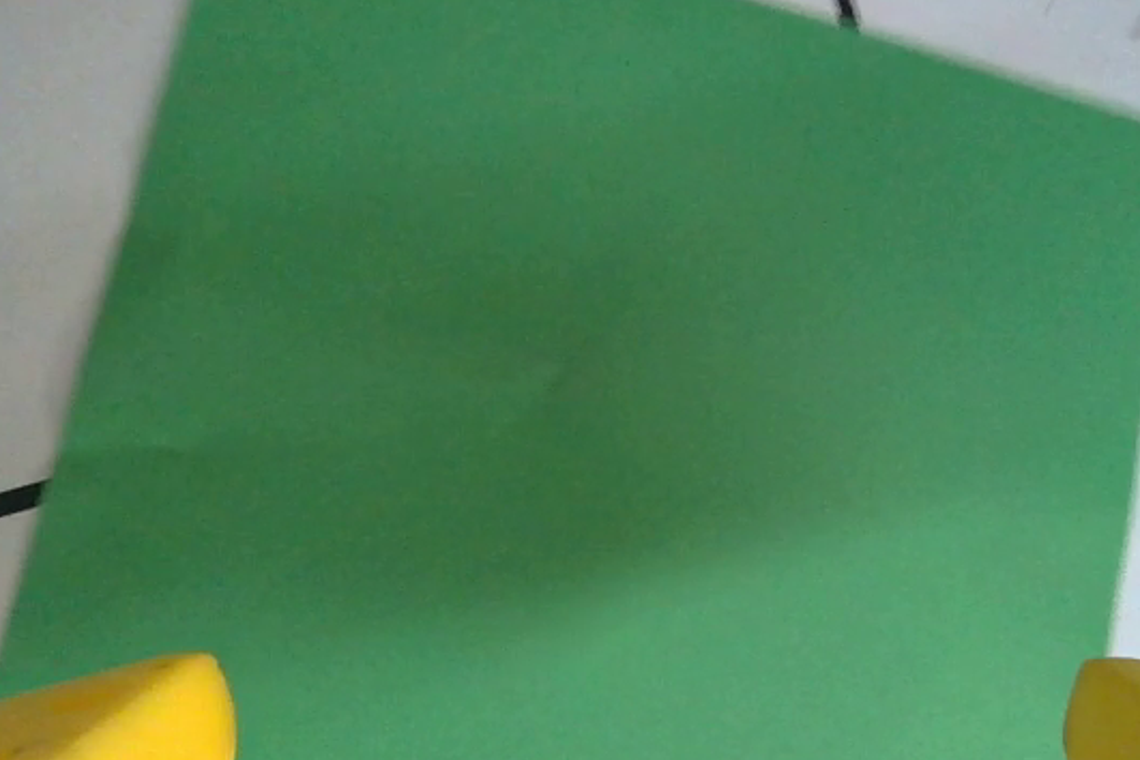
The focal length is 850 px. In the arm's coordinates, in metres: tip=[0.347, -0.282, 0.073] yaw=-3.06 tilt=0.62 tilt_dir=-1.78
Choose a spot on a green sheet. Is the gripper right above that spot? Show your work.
Green sheet: at (610, 396)
Spot straight below the gripper: (577, 622)
Error right in the picture: about 0.005 m
Error up in the picture: about 0.041 m
Picture right, in the arm's axes = (cos(yaw), sin(yaw)) = (cos(-3.06), sin(-3.06)) = (-0.997, -0.082)
Picture up, in the arm's axes = (-sin(yaw), cos(yaw)) = (0.082, -0.997)
Move = error right * picture right + error up * picture up = 0.005 * (-0.997, -0.082) + 0.041 * (0.082, -0.997) = (-0.002, -0.041) m
Target = tip + move = (0.347, -0.282) + (-0.002, -0.041) = (0.345, -0.323) m
Length of the move = sqrt((-0.002)^2 + (-0.041)^2) = 0.041 m
Lined up (within 0.02 m)? 0.041 >= 0.02, so no
